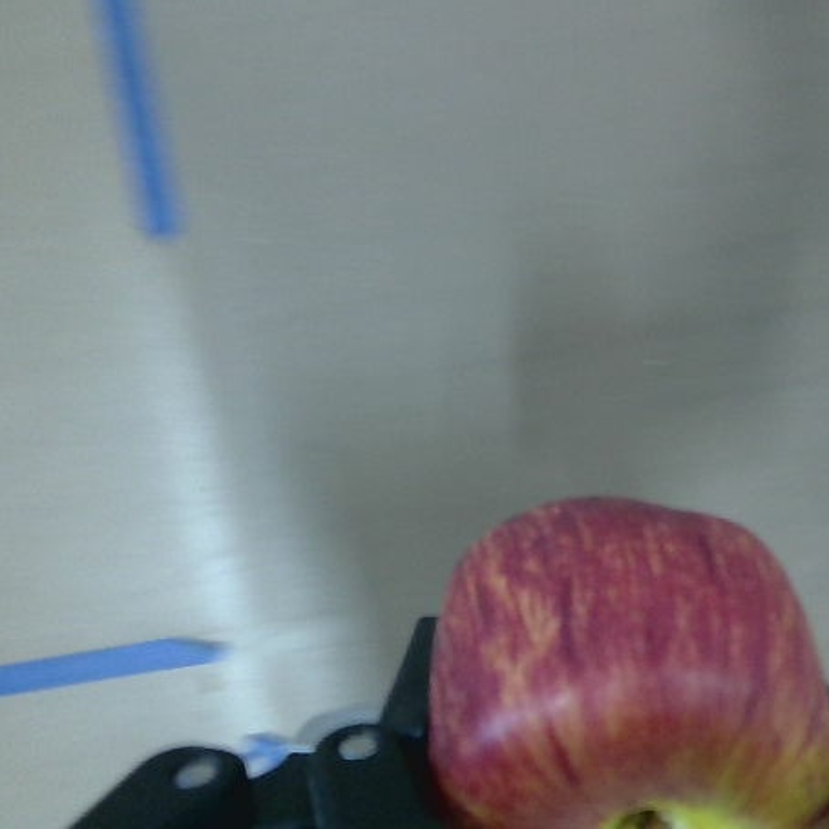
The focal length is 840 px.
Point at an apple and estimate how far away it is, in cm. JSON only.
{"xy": [627, 674], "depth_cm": 10.4}
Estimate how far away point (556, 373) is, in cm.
22.1
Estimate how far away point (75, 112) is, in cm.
21.0
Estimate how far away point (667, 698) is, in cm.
10.3
